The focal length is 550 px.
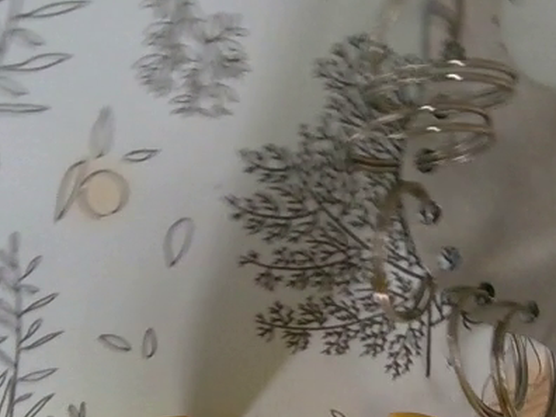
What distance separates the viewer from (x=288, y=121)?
9.3cm

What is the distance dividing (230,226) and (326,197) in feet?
0.06

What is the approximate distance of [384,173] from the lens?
0.317 ft

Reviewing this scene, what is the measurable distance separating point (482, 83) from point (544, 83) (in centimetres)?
1.2

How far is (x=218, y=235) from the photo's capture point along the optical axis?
0.09 metres

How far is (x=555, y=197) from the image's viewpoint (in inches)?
4.02

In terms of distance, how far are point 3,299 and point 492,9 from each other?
0.10 m

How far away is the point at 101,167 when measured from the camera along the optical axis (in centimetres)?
8.9

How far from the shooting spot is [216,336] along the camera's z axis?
0.304 ft

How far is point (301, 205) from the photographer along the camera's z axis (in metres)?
0.09

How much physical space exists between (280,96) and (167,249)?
0.104 ft

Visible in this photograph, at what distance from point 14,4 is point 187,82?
28 mm

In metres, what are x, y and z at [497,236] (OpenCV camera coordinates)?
(0.041, 0.005, 0.101)

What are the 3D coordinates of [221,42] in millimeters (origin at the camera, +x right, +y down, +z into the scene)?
(-9, -27, 91)

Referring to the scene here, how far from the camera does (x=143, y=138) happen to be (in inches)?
3.53

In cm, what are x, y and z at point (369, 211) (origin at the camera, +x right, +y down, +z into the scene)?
(1.6, 0.1, 9.6)

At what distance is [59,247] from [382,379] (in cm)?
6.0

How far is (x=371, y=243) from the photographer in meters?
0.10
